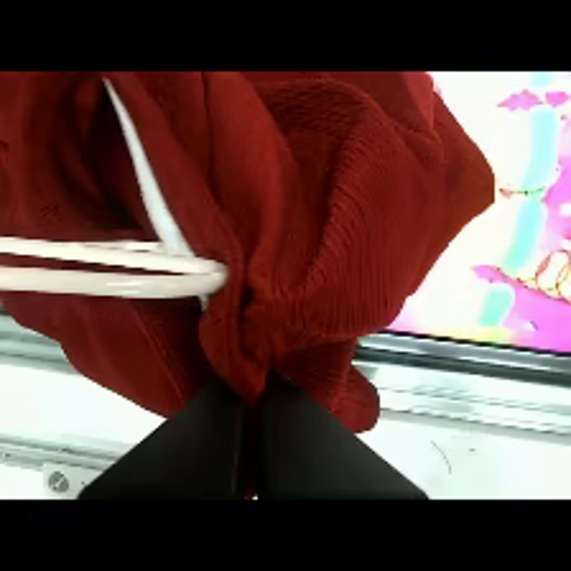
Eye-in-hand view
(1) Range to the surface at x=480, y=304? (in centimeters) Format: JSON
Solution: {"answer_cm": 42}
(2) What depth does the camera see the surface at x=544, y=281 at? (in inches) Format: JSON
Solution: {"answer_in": 16}
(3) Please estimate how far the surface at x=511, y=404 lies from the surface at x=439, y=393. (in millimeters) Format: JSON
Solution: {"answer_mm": 52}
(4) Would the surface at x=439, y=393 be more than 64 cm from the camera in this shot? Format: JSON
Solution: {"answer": false}
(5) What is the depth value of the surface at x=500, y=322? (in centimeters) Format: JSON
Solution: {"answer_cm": 42}
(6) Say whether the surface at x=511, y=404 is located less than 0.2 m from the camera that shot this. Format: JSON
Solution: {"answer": false}
